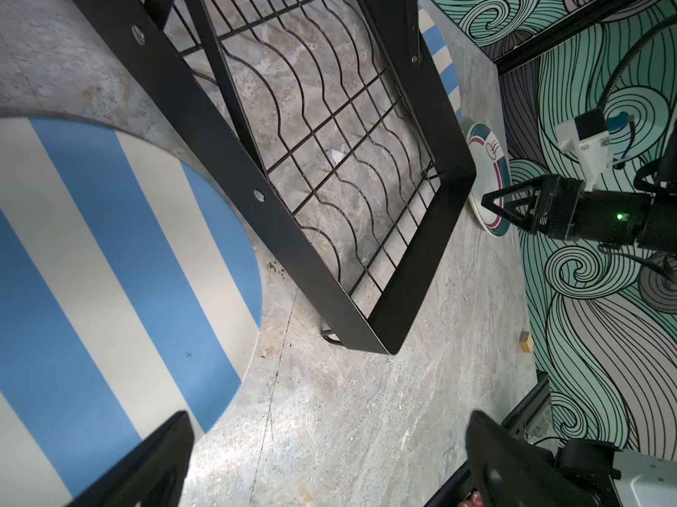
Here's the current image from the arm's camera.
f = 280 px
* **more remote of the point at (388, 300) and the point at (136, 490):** The point at (388, 300)
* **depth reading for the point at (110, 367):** 6.4 inches
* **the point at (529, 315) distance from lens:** 28.8 inches
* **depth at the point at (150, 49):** 5.8 inches
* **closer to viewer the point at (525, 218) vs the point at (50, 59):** The point at (50, 59)
